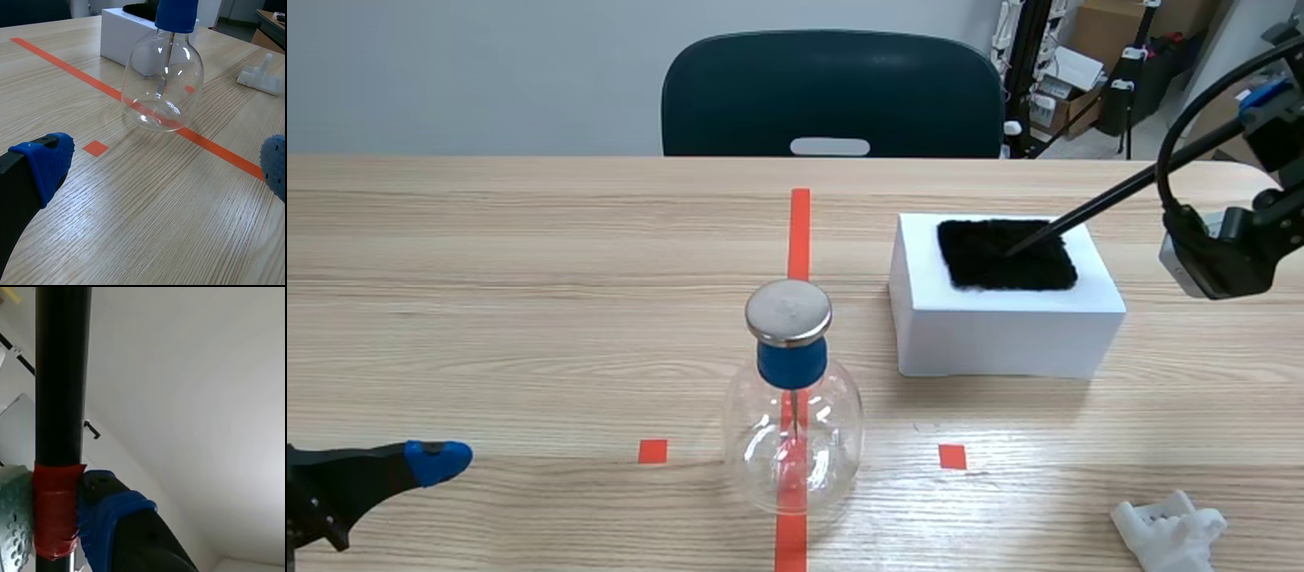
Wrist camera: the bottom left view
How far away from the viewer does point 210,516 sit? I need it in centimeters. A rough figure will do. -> That's 253 centimeters.
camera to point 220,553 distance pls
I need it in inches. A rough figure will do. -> I'd say 112 inches.
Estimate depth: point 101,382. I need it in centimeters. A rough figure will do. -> 218 centimeters, roughly.
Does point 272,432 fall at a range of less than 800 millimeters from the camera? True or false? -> False
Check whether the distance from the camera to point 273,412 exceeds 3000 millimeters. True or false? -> False
